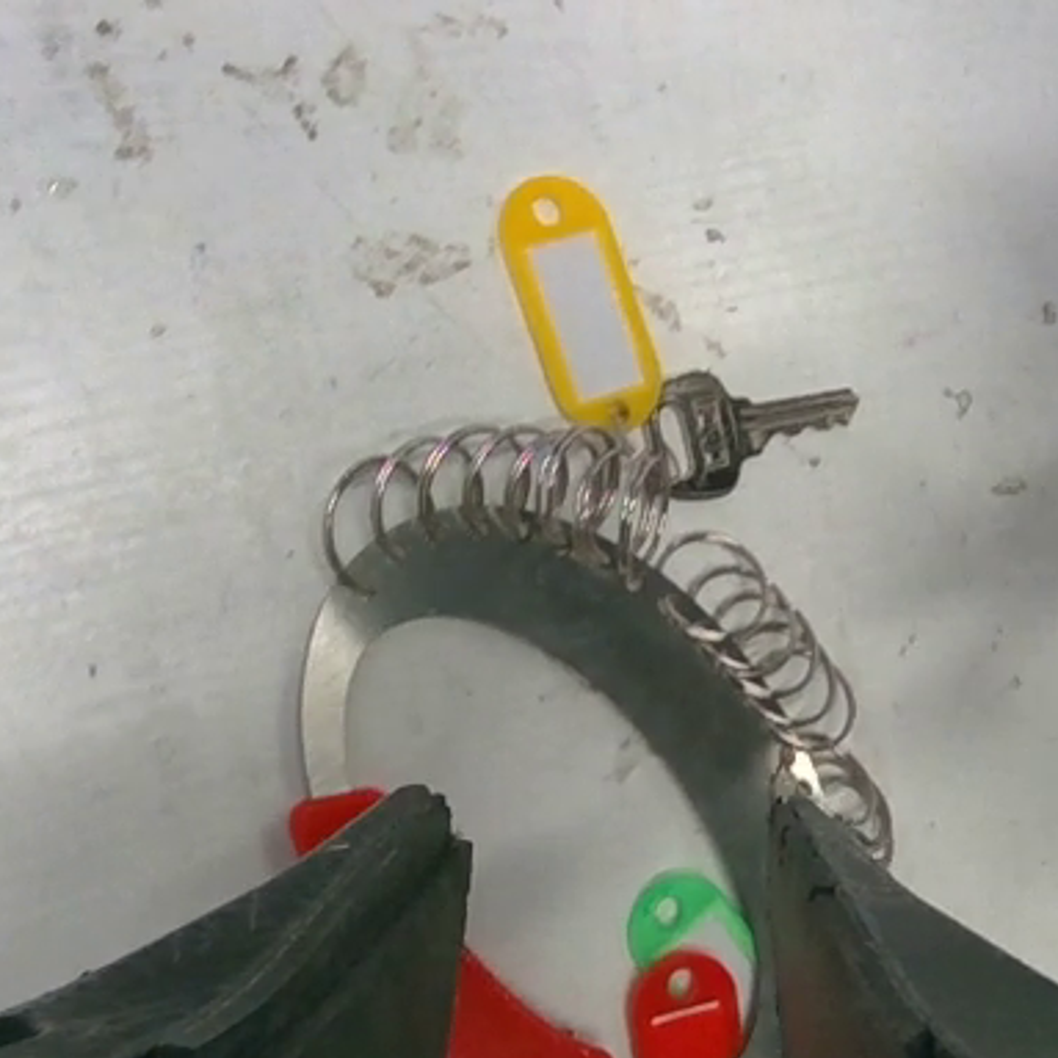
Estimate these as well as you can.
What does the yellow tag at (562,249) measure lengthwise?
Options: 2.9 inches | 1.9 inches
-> 1.9 inches
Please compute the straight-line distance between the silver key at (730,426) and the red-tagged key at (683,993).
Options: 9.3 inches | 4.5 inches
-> 4.5 inches
